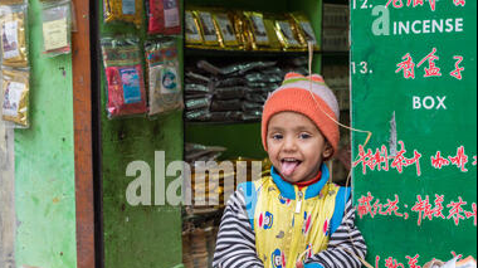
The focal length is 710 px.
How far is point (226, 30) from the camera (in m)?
4.555
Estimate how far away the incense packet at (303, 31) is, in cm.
533.6
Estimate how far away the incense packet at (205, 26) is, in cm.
439.6
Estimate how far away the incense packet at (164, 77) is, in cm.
373.4
